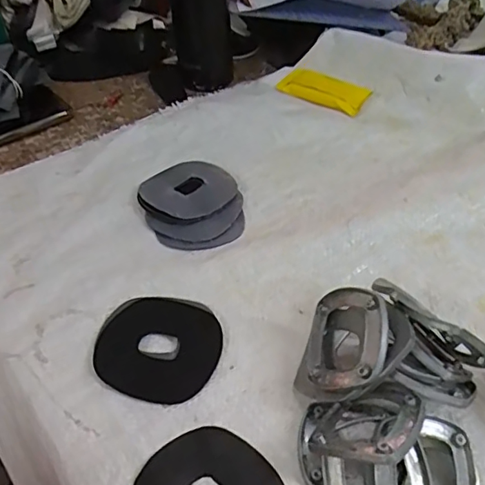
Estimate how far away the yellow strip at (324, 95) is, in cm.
58.7
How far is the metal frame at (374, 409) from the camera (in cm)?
28.5
